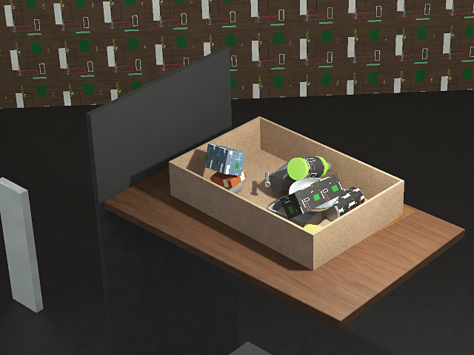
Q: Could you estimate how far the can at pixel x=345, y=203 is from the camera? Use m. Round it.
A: 3.8 metres
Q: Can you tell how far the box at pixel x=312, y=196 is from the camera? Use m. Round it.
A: 3.6 metres
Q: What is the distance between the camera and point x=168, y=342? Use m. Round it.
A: 4.5 metres
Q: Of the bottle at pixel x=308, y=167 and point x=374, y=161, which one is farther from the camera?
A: point x=374, y=161
